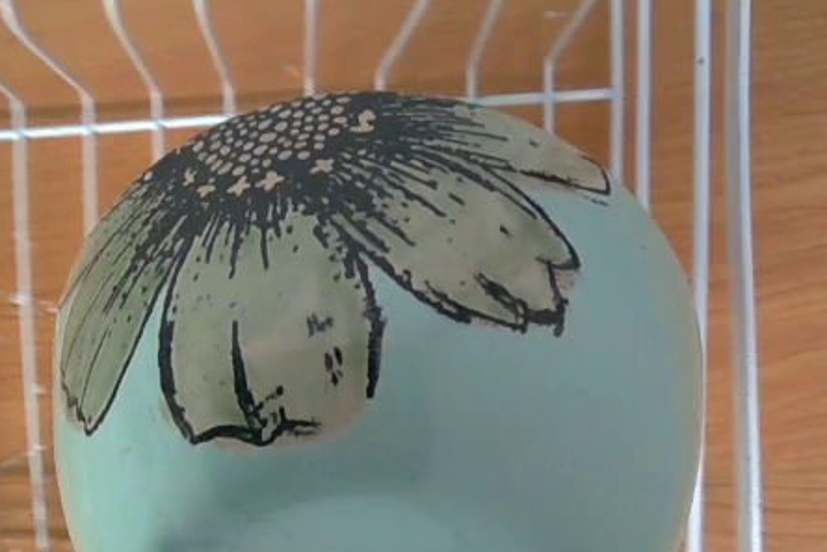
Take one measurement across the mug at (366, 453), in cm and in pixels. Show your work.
Physical span: about 9.3 cm
Edges: (54, 453), (697, 453)
Span in the image = 697 - 54 = 643 px
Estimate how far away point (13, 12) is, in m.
0.312
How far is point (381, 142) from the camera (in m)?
0.096
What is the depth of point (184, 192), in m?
0.100
